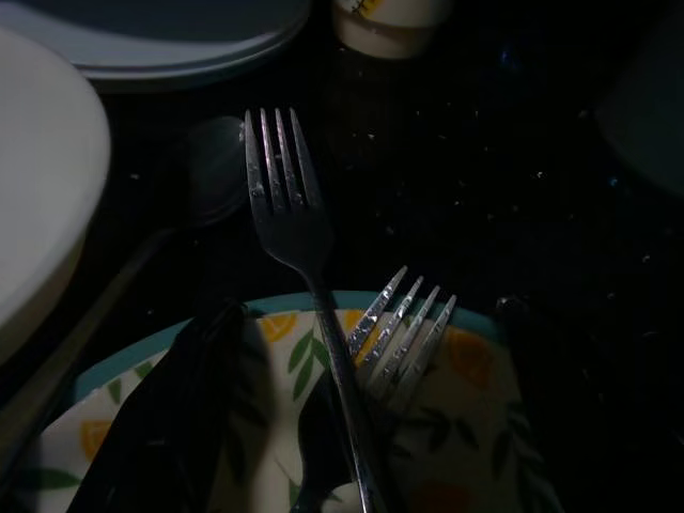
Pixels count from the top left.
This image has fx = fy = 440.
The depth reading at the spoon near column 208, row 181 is 15.6 cm.
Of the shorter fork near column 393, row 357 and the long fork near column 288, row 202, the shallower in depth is the shorter fork.
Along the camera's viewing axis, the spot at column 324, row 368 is 11.3 cm out.
